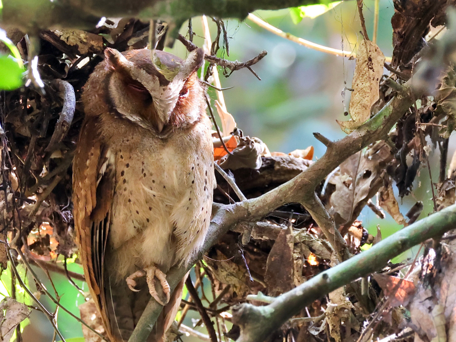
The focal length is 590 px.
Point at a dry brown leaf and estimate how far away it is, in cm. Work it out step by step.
Position in the image: (364, 84)
Opposite edges: (351, 131), (373, 42)
Span in the image = sqrt((373 - 351)^2 + (131 - 42)^2) = 92 px
Actual span: about 5.3 cm
Depth = focal length * actual span / span in the image = 590 * 5.3 / 92 = 34.0 cm
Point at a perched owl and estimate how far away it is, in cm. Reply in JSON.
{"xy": [141, 183], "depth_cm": 38.6}
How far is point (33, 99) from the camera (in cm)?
41.9
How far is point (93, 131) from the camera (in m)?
0.394
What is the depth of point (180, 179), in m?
0.388
